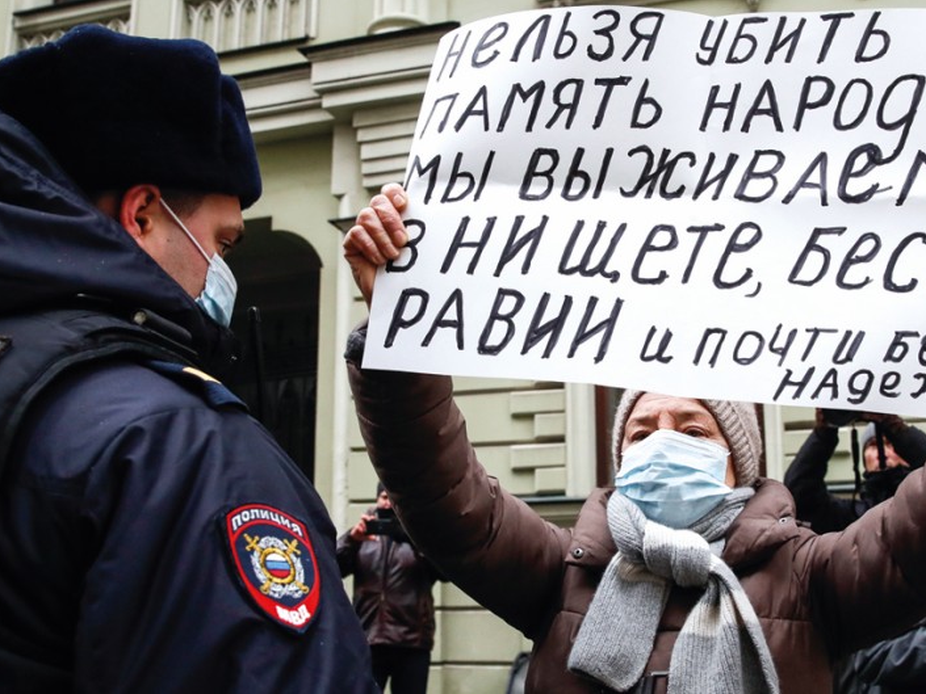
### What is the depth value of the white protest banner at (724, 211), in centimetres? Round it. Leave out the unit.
170

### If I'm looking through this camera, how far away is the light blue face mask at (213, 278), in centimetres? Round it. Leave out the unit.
151

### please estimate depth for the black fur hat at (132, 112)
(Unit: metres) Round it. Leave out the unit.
1.33

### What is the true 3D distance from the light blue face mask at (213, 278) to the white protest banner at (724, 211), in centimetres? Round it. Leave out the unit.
54

